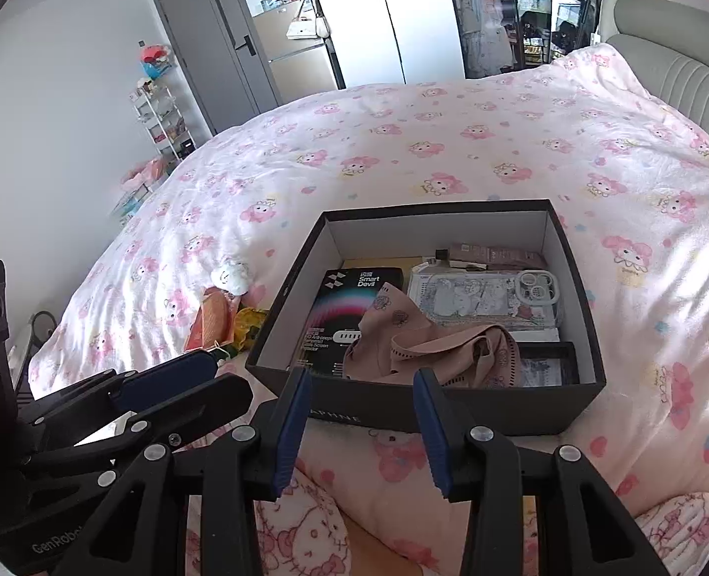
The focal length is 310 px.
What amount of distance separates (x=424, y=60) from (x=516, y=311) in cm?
186.8

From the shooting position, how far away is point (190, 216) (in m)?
0.71

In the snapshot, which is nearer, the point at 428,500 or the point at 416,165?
the point at 428,500

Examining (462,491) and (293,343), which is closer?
(462,491)

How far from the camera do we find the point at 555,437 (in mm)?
224

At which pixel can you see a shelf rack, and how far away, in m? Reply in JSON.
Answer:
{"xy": [164, 119], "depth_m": 1.896}

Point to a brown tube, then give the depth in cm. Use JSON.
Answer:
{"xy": [495, 255], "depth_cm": 35.7}

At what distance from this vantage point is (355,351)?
30.0 centimetres

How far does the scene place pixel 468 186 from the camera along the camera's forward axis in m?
0.52

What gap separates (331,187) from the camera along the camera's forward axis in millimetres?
615

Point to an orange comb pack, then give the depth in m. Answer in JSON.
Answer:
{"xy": [211, 321], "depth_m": 0.438}

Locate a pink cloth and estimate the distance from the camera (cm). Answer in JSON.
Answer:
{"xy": [431, 341], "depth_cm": 27.0}

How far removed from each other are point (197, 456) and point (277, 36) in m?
2.29

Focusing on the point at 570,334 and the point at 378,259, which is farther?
the point at 378,259

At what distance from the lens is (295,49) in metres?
1.58

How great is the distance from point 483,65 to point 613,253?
177.2 cm

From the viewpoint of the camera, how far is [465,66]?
1.46 meters

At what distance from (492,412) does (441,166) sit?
0.51m

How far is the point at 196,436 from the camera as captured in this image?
0.10 metres

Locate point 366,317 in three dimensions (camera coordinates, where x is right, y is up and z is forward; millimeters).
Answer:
(11, -29, 299)

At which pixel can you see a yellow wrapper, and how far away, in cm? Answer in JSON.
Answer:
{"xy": [249, 326], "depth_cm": 40.4}

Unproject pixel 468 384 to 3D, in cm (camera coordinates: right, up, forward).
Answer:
(9.7, -8.3, 24.3)

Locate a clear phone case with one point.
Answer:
(485, 298)
